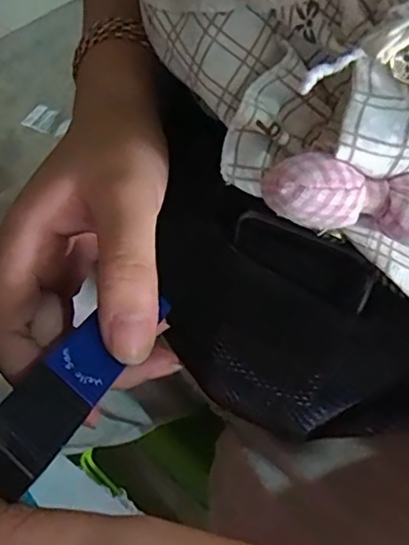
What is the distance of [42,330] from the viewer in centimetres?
21.2

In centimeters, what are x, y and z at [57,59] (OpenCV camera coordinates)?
(-30.3, -43.7, 110.6)

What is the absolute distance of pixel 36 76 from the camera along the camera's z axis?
107.5cm

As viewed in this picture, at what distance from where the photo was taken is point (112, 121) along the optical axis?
0.23m

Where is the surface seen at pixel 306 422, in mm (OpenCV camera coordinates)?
(45, 69, 291)

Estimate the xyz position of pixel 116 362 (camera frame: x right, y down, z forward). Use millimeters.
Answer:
(-29, 28, 184)

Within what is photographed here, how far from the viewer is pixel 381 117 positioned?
157 mm

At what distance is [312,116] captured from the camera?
0.19 meters

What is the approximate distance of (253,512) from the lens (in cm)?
30.1

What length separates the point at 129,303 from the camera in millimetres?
187

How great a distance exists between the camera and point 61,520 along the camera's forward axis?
14.4 cm

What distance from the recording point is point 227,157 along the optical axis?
191mm
